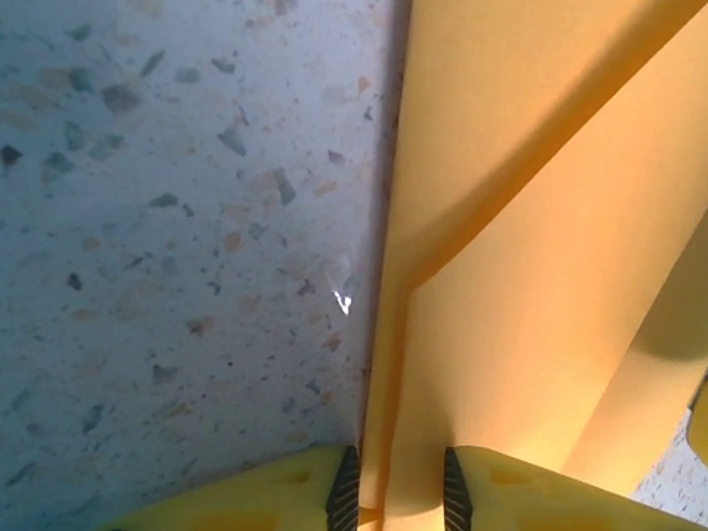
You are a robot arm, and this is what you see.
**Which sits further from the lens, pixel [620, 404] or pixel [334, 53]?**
pixel [620, 404]

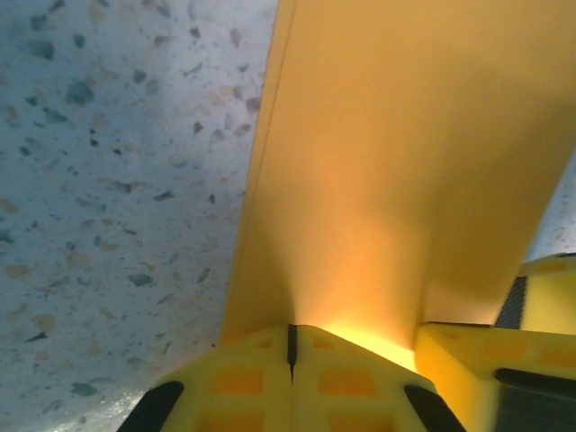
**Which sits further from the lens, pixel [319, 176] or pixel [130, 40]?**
pixel [319, 176]

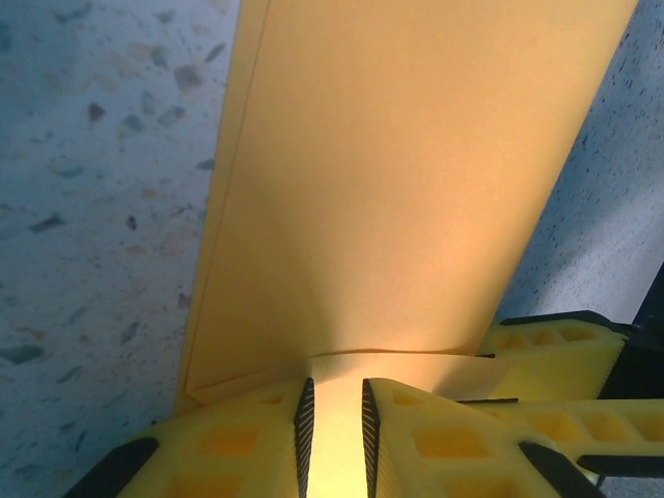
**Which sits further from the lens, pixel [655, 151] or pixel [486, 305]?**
pixel [655, 151]

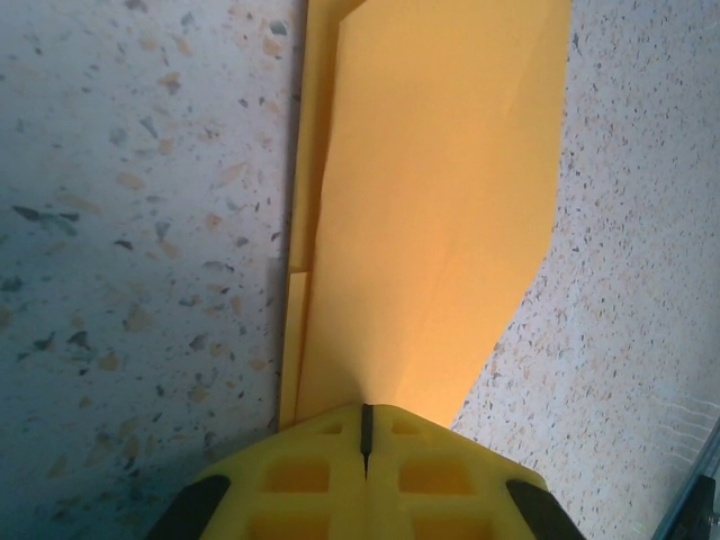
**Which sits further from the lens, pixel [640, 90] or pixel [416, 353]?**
pixel [640, 90]

